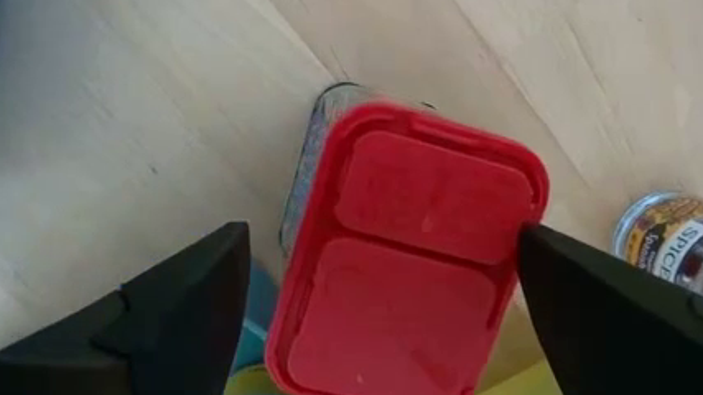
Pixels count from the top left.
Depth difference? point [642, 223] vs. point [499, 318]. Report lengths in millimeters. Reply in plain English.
Around 71 mm, I think.
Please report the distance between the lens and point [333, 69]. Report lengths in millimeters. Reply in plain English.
About 179 mm.
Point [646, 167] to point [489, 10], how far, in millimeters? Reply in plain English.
Looks like 80 mm.
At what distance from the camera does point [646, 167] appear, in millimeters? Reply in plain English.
Its depth is about 193 mm.
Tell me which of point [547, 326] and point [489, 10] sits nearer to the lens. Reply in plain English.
Point [547, 326] is the nearer one.
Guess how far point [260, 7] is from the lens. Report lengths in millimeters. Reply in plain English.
About 173 mm.
